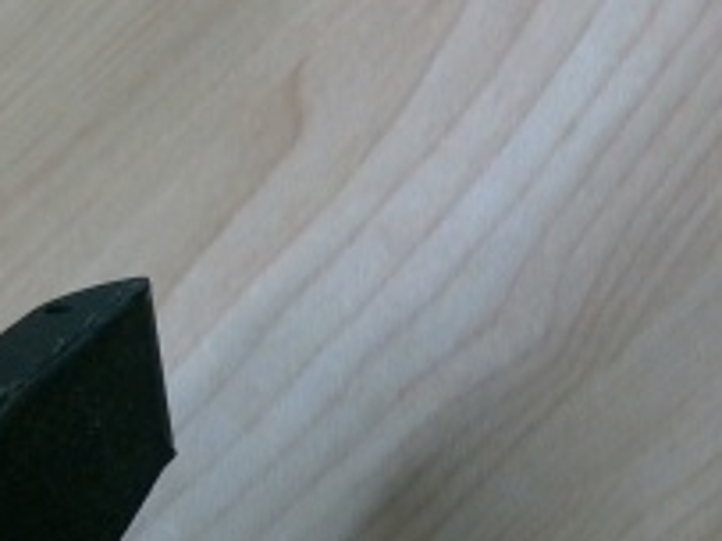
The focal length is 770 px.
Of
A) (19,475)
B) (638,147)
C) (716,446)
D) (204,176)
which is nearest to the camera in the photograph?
(19,475)

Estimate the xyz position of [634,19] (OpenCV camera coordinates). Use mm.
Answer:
(50, -45, 137)

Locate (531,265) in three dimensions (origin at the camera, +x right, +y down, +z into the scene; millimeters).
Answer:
(29, -1, 126)

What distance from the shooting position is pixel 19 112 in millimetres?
176

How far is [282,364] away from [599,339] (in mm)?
53

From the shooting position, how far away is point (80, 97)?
0.172 meters

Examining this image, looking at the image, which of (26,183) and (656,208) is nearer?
(656,208)

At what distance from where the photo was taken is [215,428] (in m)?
0.134

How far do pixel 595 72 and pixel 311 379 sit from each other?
0.241 ft

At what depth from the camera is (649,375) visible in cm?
11.3

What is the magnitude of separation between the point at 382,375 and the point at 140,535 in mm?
48

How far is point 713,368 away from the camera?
0.363 feet

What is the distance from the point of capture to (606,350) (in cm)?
11.7

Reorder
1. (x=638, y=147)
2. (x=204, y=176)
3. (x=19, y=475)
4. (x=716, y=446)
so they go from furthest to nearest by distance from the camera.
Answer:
(x=204, y=176) → (x=638, y=147) → (x=716, y=446) → (x=19, y=475)

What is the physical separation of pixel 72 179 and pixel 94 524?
99 mm

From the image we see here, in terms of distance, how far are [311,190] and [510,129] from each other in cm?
3.8

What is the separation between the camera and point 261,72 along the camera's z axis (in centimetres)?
15.9

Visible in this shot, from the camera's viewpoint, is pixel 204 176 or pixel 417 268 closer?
pixel 417 268

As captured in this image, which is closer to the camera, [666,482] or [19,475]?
[19,475]

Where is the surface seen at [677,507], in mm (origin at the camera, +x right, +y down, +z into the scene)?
(46, 34, 105)

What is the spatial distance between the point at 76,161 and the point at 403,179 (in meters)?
0.070

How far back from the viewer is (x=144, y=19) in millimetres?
175

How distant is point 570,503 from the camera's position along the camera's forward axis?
0.110 metres
